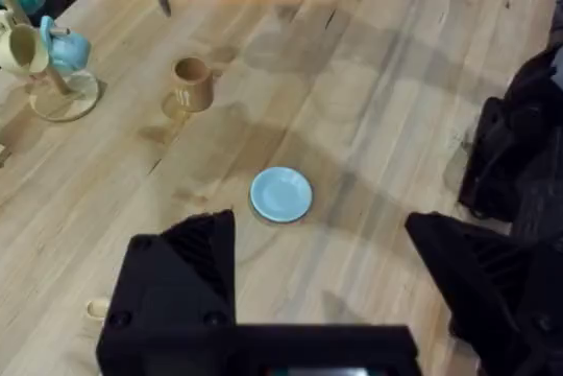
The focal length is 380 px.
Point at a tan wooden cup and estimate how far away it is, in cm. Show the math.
Position in the image: (192, 73)
Edges: (191, 56), (194, 111)
Apparent span = sqrt((194 - 191)^2 + (111 - 56)^2) = 55 px
True span: about 7.6 cm
Depth = focal length * true span / apparent span = 380 * 7.6 / 55 = 52.5 cm
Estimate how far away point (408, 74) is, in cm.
60.4
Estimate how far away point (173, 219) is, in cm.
48.3
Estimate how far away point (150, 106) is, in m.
0.570
